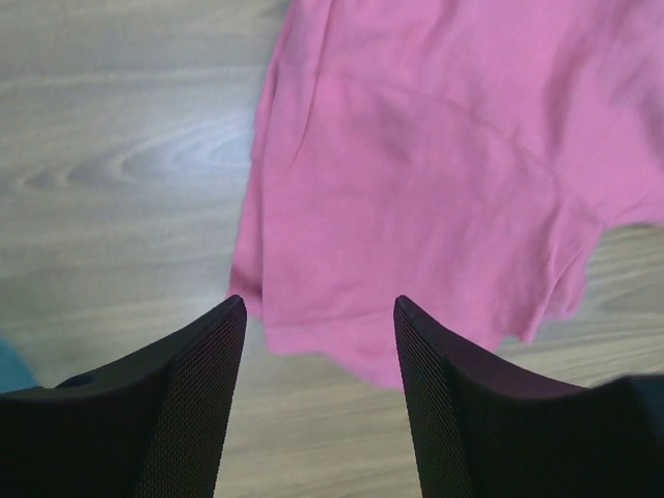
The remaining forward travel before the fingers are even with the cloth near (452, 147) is 13.9 centimetres.
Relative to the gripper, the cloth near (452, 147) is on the right.
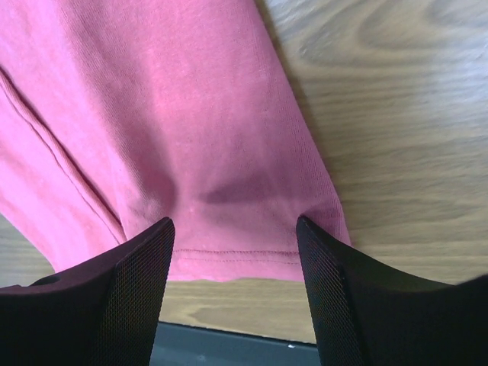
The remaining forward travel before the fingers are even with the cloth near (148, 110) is 3.8 centimetres.
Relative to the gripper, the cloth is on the left.
